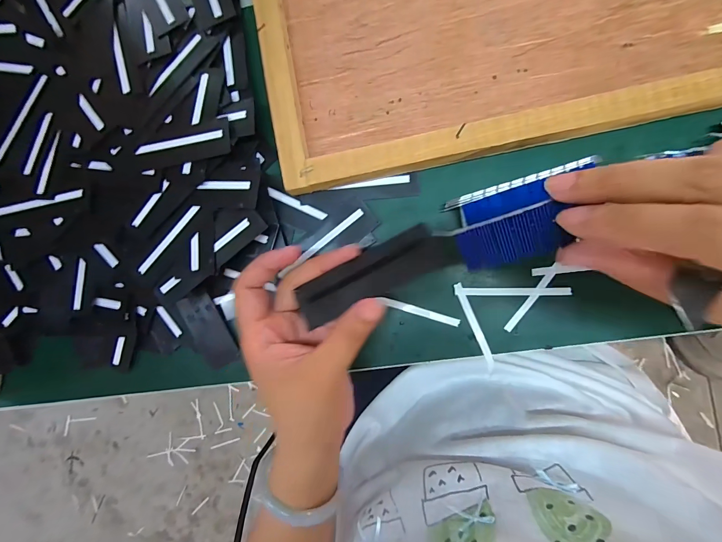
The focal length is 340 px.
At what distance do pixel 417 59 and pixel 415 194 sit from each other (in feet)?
0.320

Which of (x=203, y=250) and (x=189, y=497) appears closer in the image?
(x=203, y=250)

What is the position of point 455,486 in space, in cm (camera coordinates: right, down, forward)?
(7.0, 15.8, 24.8)

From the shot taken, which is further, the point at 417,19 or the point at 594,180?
the point at 417,19

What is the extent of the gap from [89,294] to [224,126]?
0.539ft

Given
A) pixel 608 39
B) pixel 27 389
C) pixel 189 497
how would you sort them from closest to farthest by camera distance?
pixel 608 39
pixel 27 389
pixel 189 497

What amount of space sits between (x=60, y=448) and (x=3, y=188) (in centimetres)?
137.2

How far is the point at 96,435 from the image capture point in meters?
1.174

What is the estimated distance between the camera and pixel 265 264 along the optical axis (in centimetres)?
20.1

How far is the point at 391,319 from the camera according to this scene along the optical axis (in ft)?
0.834

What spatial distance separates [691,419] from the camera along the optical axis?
94.7 centimetres

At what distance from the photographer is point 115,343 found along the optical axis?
27.5cm

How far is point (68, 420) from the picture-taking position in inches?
45.41

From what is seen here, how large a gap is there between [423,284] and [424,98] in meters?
0.137

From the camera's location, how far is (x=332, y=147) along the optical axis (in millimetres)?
255

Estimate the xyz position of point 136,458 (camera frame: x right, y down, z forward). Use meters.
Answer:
(-0.772, 0.644, 1.159)

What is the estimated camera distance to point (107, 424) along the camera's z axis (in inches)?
45.73

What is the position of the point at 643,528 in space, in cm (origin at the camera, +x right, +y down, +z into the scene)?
(15.2, 13.8, 18.2)

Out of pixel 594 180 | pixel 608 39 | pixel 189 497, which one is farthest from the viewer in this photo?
pixel 189 497

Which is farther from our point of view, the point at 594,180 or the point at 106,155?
the point at 106,155

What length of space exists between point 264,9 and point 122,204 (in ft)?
0.577

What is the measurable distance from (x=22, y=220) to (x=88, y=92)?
0.359 ft

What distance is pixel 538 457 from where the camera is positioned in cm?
25.4
